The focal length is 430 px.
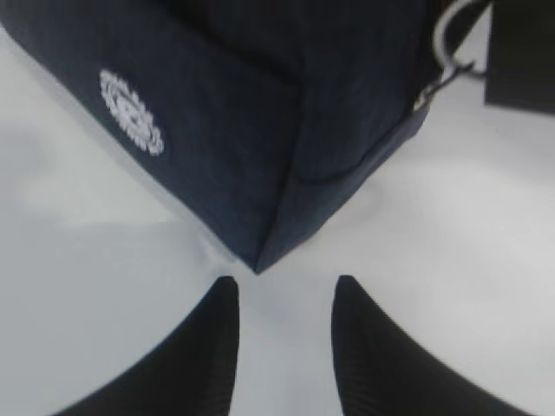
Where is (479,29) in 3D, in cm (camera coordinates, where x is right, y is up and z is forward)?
(12.0, 9.8, 25.5)

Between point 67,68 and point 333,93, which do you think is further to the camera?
point 67,68

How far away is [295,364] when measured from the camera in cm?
20.8

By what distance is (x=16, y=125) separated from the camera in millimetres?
246

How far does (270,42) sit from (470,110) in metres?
0.182

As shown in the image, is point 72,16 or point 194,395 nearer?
point 194,395

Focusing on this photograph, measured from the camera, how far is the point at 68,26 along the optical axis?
0.153m

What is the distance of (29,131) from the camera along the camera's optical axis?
0.245 metres

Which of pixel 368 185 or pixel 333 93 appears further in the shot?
pixel 368 185

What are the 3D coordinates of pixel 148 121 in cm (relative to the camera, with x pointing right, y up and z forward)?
(-4.7, 2.7, 15.8)

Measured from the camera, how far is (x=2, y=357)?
210 millimetres

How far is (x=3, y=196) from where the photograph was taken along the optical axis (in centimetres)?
23.4

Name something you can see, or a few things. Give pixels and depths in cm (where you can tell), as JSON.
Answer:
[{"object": "metal ring", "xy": [440, 39]}, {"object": "white logo", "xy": [129, 113], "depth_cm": 16.3}]

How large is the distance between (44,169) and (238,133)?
0.161m

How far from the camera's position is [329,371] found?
20.7 cm

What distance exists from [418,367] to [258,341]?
0.479 ft

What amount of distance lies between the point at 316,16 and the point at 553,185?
200 millimetres

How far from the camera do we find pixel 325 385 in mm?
205
